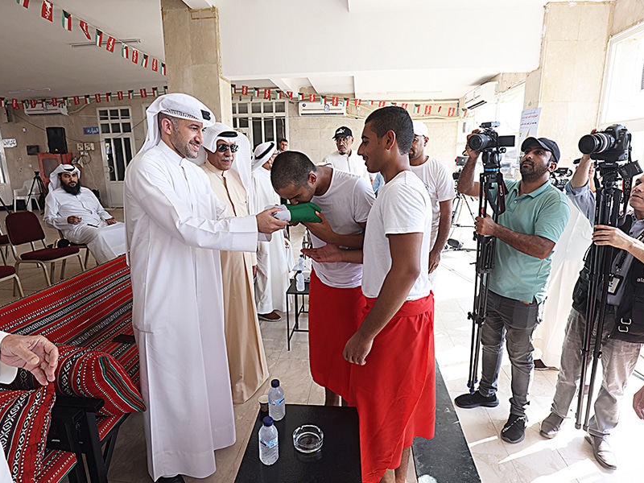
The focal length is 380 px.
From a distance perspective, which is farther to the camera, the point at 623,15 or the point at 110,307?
the point at 623,15

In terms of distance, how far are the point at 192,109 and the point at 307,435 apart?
4.95ft

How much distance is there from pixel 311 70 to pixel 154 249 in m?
3.03

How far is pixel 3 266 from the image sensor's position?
3.68 meters

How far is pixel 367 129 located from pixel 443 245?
1.47m

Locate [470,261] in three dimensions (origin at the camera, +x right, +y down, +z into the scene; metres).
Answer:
(2.32, 0.31, 6.08)

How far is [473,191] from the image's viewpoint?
110 inches

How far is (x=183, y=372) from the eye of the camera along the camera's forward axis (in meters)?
1.77

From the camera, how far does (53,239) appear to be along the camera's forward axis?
773 cm

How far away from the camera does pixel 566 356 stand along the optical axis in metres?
2.24

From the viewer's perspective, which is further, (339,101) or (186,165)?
(339,101)

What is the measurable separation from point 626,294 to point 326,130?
892cm

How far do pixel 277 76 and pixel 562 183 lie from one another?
2.90 meters

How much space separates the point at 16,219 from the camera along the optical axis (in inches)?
173

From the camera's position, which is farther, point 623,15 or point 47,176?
point 47,176

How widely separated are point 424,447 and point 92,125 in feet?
42.5

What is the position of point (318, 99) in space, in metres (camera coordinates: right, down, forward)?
(-0.10, -3.58, 9.66)

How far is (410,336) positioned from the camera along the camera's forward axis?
1462 mm

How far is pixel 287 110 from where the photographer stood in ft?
33.3

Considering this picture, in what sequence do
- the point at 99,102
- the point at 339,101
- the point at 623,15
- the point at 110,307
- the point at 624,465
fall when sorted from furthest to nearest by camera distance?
the point at 99,102 → the point at 339,101 → the point at 623,15 → the point at 110,307 → the point at 624,465

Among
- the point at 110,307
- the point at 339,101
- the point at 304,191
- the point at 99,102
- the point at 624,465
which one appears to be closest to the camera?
the point at 304,191

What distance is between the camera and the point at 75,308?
225 cm

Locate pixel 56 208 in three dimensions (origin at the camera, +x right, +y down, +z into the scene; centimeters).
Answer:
(-330, -41, 466)
